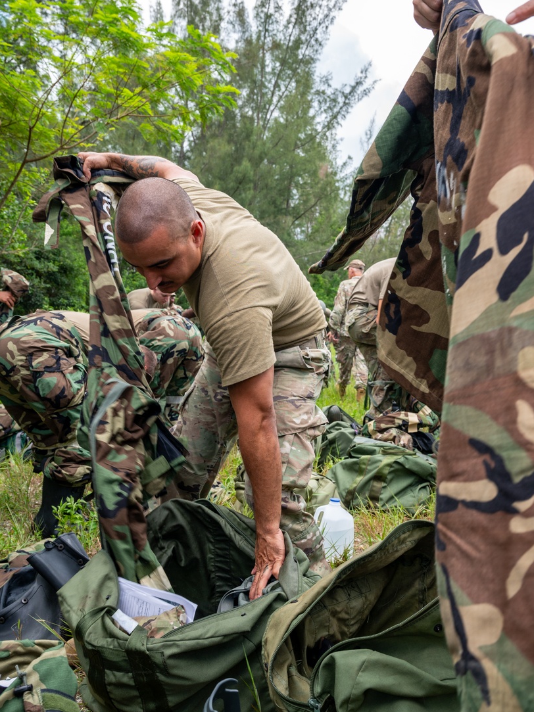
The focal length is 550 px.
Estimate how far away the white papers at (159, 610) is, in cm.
185.9
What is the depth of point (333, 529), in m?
3.057
